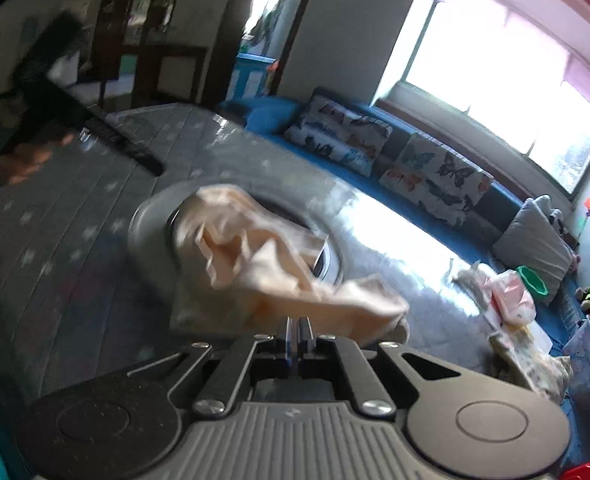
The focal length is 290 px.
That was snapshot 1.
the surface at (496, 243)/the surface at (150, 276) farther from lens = the surface at (496, 243)
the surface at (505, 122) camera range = 6.5 feet
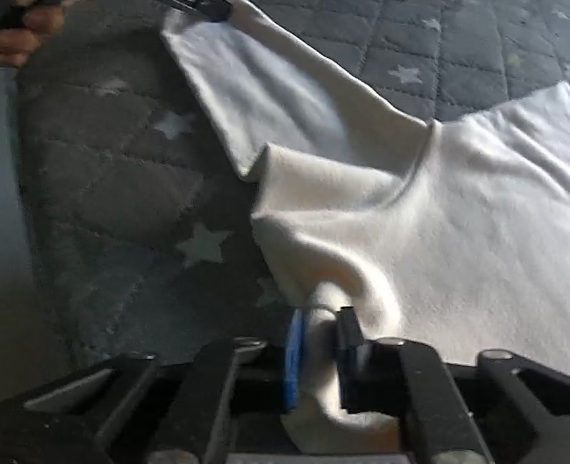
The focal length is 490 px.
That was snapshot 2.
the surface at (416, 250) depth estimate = 0.7 feet
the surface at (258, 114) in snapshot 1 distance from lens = 5.1 feet
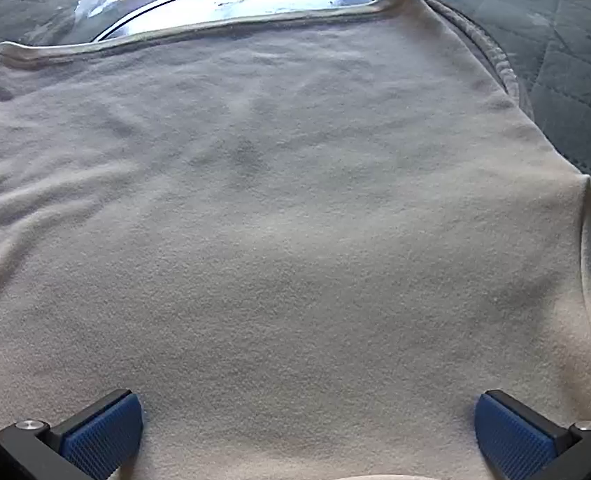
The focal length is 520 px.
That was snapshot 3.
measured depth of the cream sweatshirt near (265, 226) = 0.7 feet
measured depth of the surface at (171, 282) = 0.6 feet
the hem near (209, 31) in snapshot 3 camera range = 1.0 feet
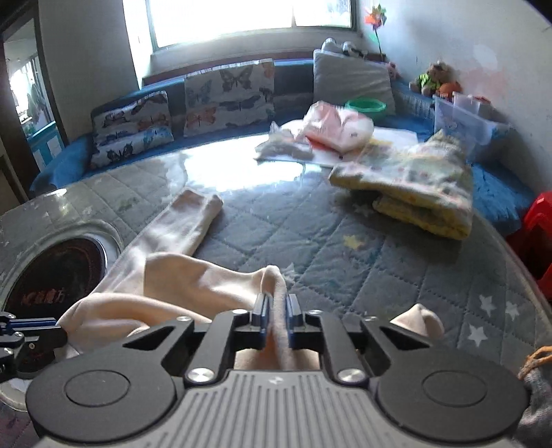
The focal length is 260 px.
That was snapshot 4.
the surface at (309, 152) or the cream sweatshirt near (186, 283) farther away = the surface at (309, 152)
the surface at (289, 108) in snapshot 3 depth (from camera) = 0.8 feet
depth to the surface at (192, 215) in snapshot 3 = 0.7 feet
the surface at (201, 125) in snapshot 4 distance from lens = 5.0 feet
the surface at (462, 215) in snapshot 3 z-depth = 0.6 feet
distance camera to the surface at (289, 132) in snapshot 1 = 5.8 feet
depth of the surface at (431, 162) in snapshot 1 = 5.4 feet
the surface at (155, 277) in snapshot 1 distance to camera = 1.0 feet
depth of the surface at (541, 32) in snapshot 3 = 1.0 feet
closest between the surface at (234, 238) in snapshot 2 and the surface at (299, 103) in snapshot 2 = the surface at (234, 238) in snapshot 2
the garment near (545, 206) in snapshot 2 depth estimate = 0.8 feet
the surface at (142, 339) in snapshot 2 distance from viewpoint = 0.6 feet
